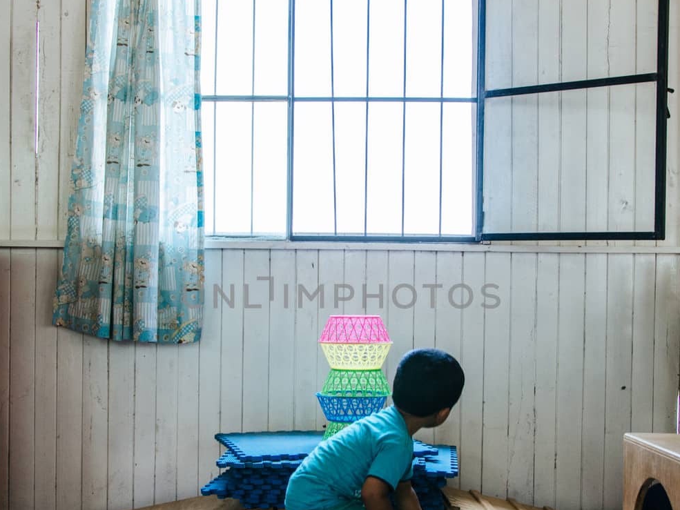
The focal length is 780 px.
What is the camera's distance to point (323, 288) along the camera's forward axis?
389cm

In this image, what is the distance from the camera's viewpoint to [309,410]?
3.85m

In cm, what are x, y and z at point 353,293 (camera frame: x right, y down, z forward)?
(7, 19, 390)

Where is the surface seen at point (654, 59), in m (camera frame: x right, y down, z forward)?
(1.53, -0.95, 3.86)

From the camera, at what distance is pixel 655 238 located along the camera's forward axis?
3533 mm

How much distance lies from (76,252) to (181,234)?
0.51 m

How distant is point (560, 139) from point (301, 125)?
1.29 metres

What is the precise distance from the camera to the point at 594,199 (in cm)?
389

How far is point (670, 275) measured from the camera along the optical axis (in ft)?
12.8

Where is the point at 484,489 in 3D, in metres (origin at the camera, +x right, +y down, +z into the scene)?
(0.72, 1.16, 3.82)

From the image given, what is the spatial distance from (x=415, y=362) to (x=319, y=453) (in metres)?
0.48

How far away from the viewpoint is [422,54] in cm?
400

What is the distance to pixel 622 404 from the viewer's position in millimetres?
3853

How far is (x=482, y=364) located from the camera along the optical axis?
152 inches

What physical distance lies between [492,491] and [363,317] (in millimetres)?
1168

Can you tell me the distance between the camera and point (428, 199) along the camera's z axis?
13.0 feet

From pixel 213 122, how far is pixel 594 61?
1.92 m

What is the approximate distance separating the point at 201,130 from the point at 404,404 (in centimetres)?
195
